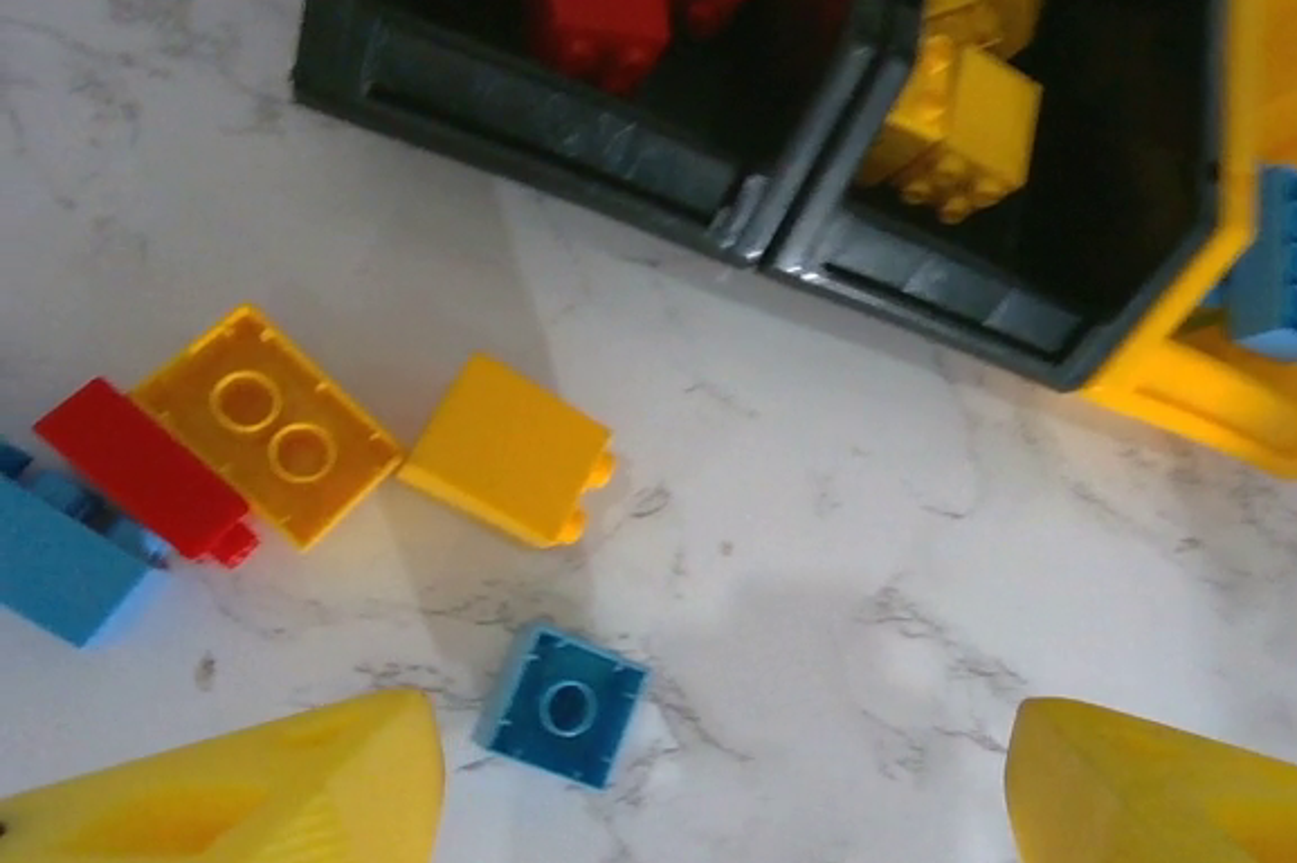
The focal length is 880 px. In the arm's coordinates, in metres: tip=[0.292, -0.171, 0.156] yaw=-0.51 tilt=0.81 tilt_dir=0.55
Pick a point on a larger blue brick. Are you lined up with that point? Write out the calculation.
Larger blue brick: at (64, 565)
Spot straight below the gripper: (463, 664)
Gap right in the image ≈ -0.082 m
Gap up in the image ≈ 0.021 m
Image right, in the arm's axes = (cos(yaw), sin(yaw)) = (cos(-0.51), sin(-0.51)) = (0.873, -0.488)
Image up, in the arm's axes = (-sin(yaw), cos(yaw)) = (0.488, 0.873)
Move = gap right * image right + gap up * image up = -0.082 * (0.873, -0.488) + 0.021 * (0.488, 0.873) = (-0.061, 0.058) m
Target = tip + move = (0.292, -0.171) + (-0.061, 0.058) = (0.231, -0.113) m
Length of the move = sqrt((-0.061)^2 + 0.058^2) = 0.084 m
Lined up (within 0.02 m)? 0.084 >= 0.02, so no
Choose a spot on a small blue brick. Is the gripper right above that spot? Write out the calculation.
Small blue brick: at (563, 706)
Spot straight below the gripper: (463, 664)
Gap right in the image ≈ 0.020 m
Gap up in the image ≈ -0.009 m
Image right, in the arm's axes = (cos(yaw), sin(yaw)) = (cos(-0.51), sin(-0.51)) = (0.873, -0.488)
Image up, in the arm's axes = (-sin(yaw), cos(yaw)) = (0.488, 0.873)
Move = gap right * image right + gap up * image up = 0.020 * (0.873, -0.488) + (-0.009) * (0.488, 0.873) = (0.013, -0.018) m
Target = tip + move = (0.292, -0.171) + (0.013, -0.018) = (0.305, -0.189) m
Length of the move = sqrt(0.013^2 + (-0.018)^2) = 0.022 m
Lined up (within 0.02 m)? 0.022 >= 0.02, so no
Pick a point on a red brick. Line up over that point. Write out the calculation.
Red brick: at (142, 470)
Spot straight below the gripper: (463, 664)
Gap right in the image ≈ -0.070 m
Gap up in the image ≈ 0.040 m
Image right, in the arm's axes = (cos(yaw), sin(yaw)) = (cos(-0.51), sin(-0.51)) = (0.873, -0.488)
Image up, in the arm's axes = (-sin(yaw), cos(yaw)) = (0.488, 0.873)
Move = gap right * image right + gap up * image up = -0.070 * (0.873, -0.488) + 0.040 * (0.488, 0.873) = (-0.042, 0.069) m
Target = tip + move = (0.292, -0.171) + (-0.042, 0.069) = (0.250, -0.102) m
Length of the move = sqrt((-0.042)^2 + 0.069^2) = 0.081 m
Lined up already (within 0.02 m)? 0.081 >= 0.02, so no
